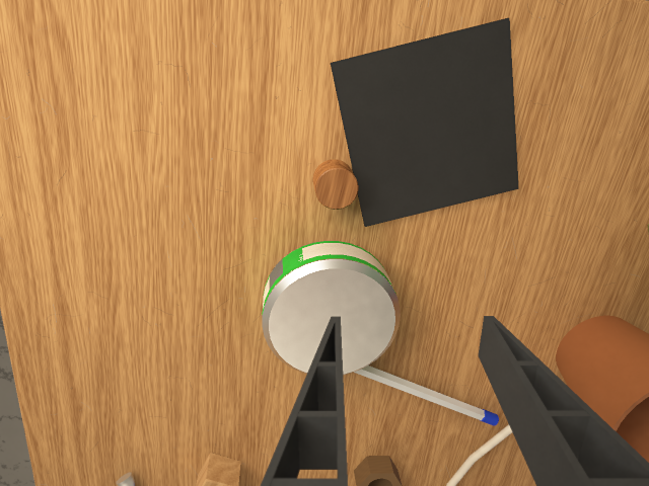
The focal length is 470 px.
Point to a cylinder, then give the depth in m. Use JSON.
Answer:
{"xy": [335, 184], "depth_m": 0.261}

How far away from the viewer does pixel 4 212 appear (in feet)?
0.892

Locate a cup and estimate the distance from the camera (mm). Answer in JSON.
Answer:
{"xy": [610, 375], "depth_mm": 292}

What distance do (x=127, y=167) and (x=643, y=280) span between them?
0.353m

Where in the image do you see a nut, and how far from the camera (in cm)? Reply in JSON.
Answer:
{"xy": [377, 470], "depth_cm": 36.7}

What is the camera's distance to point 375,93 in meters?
0.261

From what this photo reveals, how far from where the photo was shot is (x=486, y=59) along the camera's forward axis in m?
0.258

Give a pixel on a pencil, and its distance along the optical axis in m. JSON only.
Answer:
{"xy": [429, 395], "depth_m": 0.347}

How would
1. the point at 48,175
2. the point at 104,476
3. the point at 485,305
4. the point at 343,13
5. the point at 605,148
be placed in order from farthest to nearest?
the point at 104,476 > the point at 485,305 > the point at 605,148 > the point at 48,175 > the point at 343,13

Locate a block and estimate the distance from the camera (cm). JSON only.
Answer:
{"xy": [219, 472], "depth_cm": 35.0}

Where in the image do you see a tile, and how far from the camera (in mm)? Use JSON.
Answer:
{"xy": [430, 122], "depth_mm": 270}

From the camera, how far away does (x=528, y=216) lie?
0.303m

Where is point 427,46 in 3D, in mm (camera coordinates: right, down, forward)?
(56, -107, 253)

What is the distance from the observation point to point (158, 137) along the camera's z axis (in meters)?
0.262

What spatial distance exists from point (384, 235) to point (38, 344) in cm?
24.0

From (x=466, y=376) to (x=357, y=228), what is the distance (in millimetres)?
152

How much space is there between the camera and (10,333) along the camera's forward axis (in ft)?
1.000

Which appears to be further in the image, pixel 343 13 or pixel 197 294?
pixel 197 294

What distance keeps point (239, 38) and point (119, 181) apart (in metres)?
0.106

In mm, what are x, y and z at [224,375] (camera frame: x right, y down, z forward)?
(-71, 94, 334)

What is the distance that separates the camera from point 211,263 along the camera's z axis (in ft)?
0.975

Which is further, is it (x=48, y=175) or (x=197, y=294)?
(x=197, y=294)

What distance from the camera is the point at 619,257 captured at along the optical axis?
32.3cm
